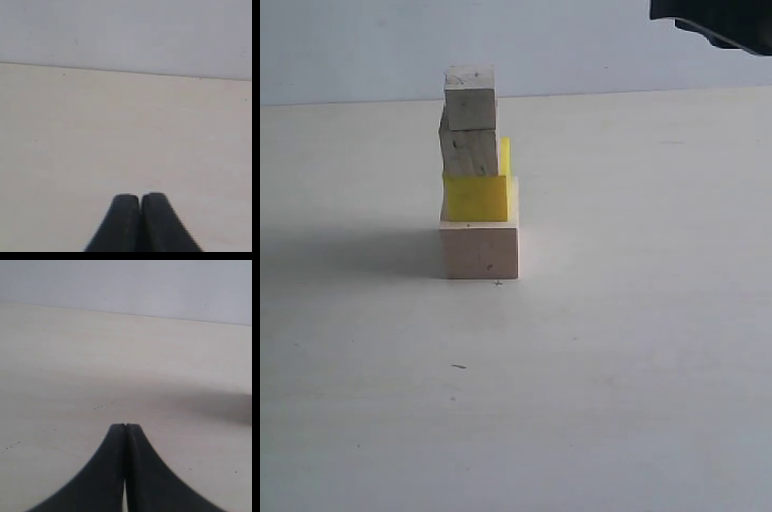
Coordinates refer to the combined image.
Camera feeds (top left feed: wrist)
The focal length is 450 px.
Where along the depth axis is the spot at <142, 182>, counting from the camera? Write numbers in words.
forty-eight centimetres
Where along the depth axis is the spot at <231, 26>, counting from the camera? Write numbers in words.
fifty centimetres
Where along the depth axis is the spot at <187, 54>, counting from the camera? Write numbers in words.
fifty-five centimetres
Where along the depth axis is the spot at <96, 37>, counting from the camera? Write numbers in words.
fifty-eight centimetres
